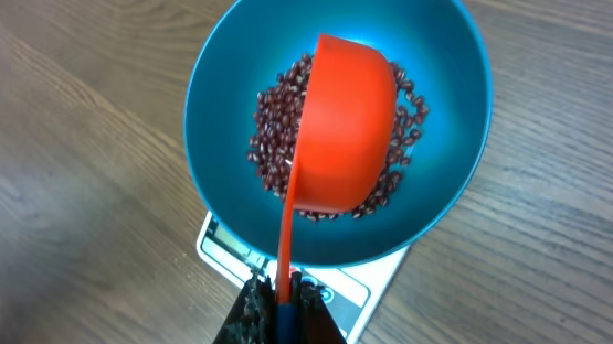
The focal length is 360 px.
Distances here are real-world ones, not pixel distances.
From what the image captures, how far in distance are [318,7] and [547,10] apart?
155 millimetres

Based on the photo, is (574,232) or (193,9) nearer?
(574,232)

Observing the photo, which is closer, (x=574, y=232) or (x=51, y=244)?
(x=574, y=232)

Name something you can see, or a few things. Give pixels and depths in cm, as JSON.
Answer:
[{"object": "tilted scoop", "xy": [344, 126], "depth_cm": 10.3}]

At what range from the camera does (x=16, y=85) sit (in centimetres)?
44.7

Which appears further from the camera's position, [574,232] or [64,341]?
[64,341]

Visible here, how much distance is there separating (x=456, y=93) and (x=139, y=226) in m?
0.309

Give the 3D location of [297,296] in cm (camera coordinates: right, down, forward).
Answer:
(-0.2, 2.8, 8.2)

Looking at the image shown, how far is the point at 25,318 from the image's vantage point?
40.2 centimetres

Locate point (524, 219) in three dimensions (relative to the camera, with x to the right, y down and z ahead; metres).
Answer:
(0.141, 0.031, 0.239)

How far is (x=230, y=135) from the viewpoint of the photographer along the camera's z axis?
0.245 metres

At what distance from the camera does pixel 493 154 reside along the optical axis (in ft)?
0.814

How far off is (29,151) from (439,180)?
0.475 meters

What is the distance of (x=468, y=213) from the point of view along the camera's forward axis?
0.250 meters

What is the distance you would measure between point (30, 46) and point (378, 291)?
0.514m

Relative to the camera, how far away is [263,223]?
0.725 ft

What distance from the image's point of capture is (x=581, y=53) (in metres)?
0.236

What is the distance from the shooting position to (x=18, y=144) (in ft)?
1.426
